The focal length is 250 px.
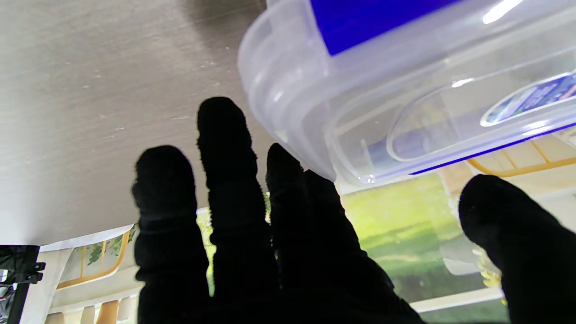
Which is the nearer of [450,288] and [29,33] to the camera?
[29,33]

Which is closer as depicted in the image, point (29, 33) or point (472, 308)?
point (29, 33)

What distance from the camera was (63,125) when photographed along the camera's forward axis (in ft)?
0.548

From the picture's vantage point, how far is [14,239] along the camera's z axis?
0.400 m

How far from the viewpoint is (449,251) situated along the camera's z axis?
1.178 feet

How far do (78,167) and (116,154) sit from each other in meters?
0.044

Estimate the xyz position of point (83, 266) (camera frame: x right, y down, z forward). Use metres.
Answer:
(-0.465, 0.236, 0.535)

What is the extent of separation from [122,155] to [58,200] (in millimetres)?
148

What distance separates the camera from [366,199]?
16.52 inches

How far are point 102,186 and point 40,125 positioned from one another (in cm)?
13.1

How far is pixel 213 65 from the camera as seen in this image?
14.7 cm

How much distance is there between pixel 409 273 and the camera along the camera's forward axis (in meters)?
0.360

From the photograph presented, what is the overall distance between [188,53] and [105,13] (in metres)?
0.038

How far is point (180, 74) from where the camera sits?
0.148m

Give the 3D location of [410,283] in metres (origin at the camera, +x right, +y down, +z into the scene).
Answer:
(0.169, 0.179, 0.354)

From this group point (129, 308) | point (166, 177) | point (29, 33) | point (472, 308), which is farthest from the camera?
point (129, 308)

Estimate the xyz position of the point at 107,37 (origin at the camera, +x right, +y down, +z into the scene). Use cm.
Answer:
(-8.9, -5.9, 11.6)

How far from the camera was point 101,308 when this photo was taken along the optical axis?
48.1cm

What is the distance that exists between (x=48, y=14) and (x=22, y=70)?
44 mm

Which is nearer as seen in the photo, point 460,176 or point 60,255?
point 460,176

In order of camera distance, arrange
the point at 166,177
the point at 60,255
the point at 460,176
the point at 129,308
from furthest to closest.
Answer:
1. the point at 60,255
2. the point at 129,308
3. the point at 460,176
4. the point at 166,177

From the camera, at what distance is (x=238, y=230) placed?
3.32 inches

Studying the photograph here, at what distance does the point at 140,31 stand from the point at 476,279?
45.3cm
